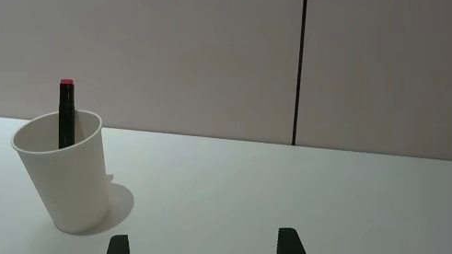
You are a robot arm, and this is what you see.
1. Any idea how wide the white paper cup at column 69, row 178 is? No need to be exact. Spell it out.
seventy-two millimetres
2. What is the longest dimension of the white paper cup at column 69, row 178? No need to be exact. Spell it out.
one hundred thirty-one millimetres
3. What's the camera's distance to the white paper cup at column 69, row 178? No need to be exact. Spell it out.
three hundred fifty-one millimetres
